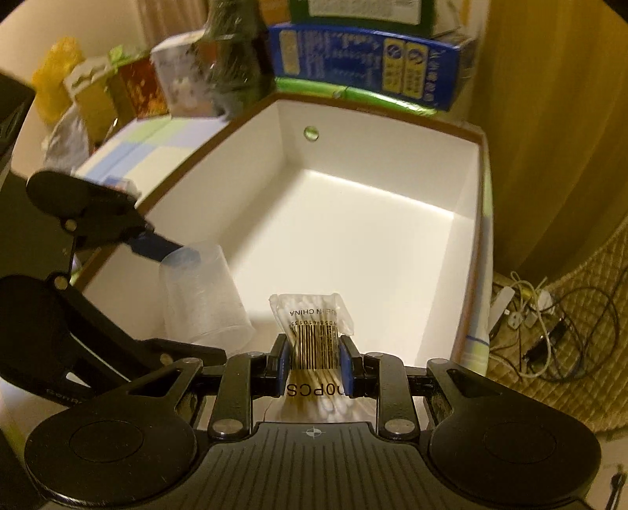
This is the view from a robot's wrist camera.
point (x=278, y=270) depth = 12.0 in
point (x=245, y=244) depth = 12.8 in
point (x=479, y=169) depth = 8.8 in
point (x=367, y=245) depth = 12.4 in
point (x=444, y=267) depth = 11.1 in
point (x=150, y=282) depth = 9.5 in
